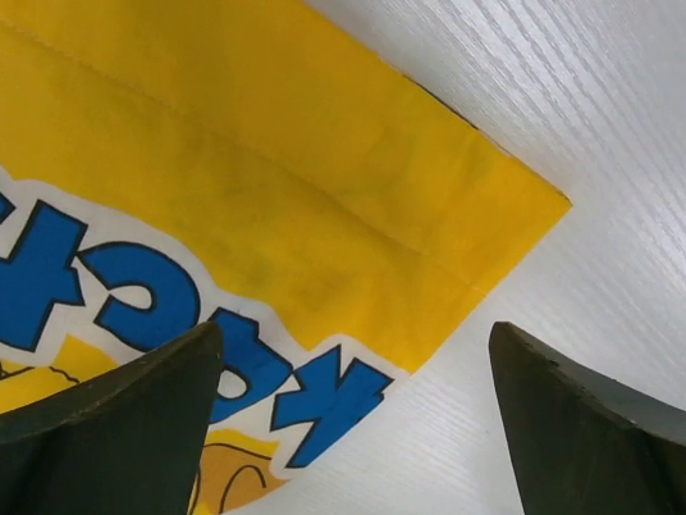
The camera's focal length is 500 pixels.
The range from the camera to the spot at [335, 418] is 22.0 centimetres.
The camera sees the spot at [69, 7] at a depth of 13.6 centimetres.
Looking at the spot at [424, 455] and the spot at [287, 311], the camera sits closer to the spot at [287, 311].
